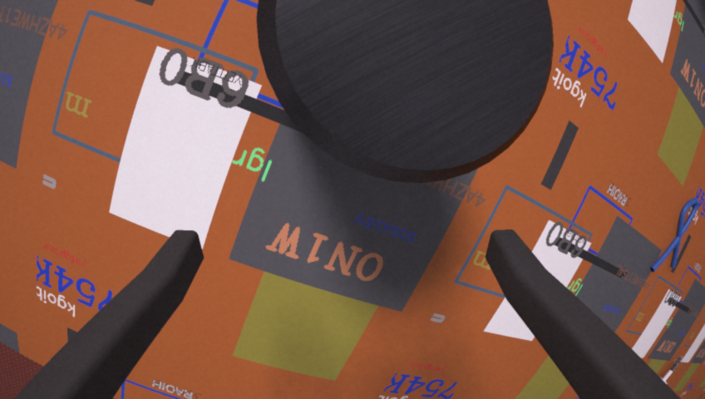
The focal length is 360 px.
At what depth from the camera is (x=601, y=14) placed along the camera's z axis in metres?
0.187

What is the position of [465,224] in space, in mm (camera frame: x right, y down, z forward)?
(70, 16, 214)

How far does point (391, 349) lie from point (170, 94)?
0.209 metres

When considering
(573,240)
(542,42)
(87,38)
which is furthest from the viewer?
(573,240)

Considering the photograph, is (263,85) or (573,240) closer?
(263,85)

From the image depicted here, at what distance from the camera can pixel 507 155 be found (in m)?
0.205

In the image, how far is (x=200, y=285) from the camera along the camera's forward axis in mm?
195

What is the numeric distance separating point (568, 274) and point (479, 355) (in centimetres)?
9.5

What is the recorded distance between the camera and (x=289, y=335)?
8.49 inches

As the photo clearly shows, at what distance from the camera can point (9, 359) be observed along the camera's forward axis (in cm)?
103.8

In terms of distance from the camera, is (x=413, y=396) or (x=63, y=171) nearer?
(x=63, y=171)

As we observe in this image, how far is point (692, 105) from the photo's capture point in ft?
0.750

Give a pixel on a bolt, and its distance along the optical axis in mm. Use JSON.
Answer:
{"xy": [672, 368], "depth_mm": 370}

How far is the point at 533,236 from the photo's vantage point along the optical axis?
8.96 inches

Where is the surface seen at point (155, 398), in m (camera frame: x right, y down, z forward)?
(-0.149, 0.150, 0.216)

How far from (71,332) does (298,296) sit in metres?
0.171

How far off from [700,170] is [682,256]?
0.102 meters

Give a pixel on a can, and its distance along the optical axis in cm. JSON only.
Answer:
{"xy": [408, 79], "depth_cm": 7.2}

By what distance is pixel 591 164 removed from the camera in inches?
8.66
